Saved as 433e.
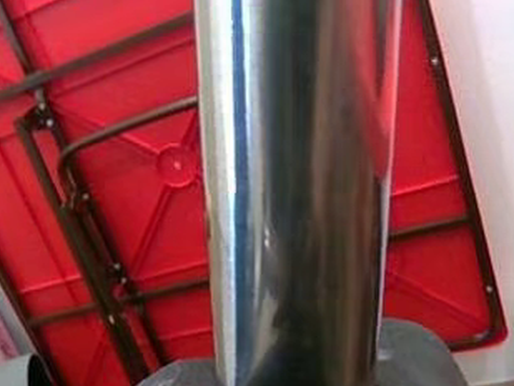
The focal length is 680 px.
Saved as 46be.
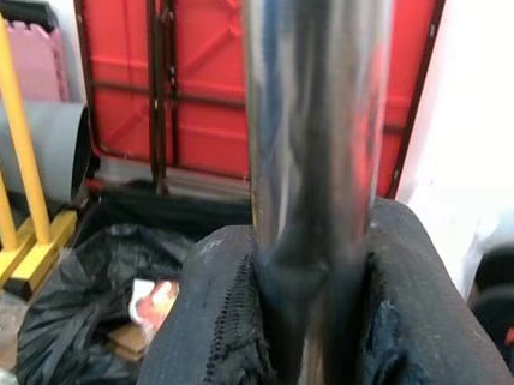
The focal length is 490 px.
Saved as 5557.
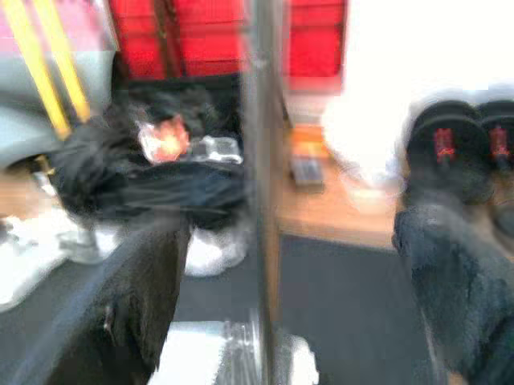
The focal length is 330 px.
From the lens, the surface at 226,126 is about 34 inches away.
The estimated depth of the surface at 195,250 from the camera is 25 inches.
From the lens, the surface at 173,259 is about 4 inches away.
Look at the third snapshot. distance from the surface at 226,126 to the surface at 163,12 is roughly 21 inches
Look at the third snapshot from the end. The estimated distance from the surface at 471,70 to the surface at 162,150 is 19 inches.
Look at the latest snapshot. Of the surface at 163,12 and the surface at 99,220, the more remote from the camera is the surface at 163,12.
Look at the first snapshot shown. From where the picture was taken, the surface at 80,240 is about 43 inches away.
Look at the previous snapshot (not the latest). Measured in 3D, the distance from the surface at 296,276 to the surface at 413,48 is 43 inches.
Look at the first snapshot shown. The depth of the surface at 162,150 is 43 inches.
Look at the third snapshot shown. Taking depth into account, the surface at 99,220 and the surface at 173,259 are 26 inches apart.
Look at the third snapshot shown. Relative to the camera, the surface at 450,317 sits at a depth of 3 inches.
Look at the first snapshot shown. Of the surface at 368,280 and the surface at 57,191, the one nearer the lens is the surface at 368,280.
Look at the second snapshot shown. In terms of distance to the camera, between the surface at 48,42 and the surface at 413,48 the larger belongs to the surface at 48,42.
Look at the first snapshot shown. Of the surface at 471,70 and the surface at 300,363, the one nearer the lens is the surface at 300,363.
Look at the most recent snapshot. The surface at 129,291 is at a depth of 3 inches.
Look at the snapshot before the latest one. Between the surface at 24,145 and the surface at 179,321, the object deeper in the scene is the surface at 24,145.
